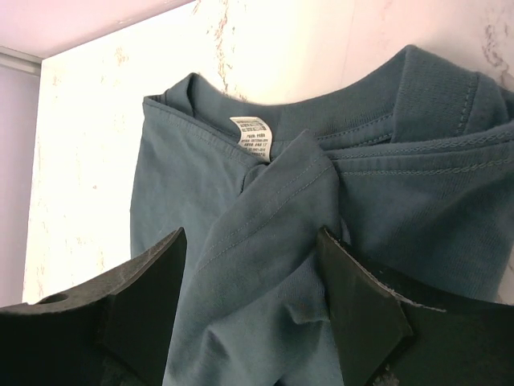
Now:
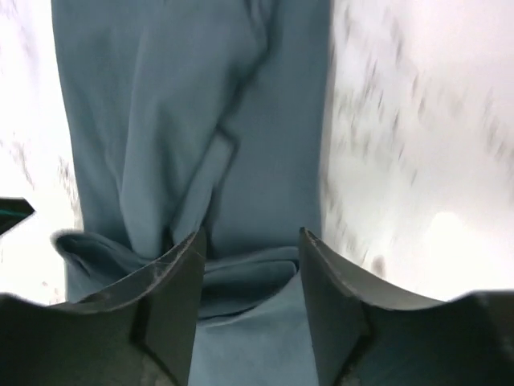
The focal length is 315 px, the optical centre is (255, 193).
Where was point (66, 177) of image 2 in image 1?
hidden
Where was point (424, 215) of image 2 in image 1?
out of view
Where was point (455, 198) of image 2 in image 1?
out of view
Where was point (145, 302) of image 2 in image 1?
on the gripper
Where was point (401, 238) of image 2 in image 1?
out of view
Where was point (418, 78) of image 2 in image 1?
out of view
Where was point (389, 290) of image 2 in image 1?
on the gripper
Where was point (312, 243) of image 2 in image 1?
on the gripper
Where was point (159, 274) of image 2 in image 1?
on the gripper
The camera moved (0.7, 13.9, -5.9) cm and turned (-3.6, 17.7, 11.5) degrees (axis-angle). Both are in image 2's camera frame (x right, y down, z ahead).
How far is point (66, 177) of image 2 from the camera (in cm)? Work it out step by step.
Match in image 1: hidden, so can't triangulate
Depth by eye ≈ 31.4 cm
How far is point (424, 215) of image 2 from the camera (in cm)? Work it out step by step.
Match in image 1: out of view, so can't triangulate
Depth by eye ≈ 18.7 cm
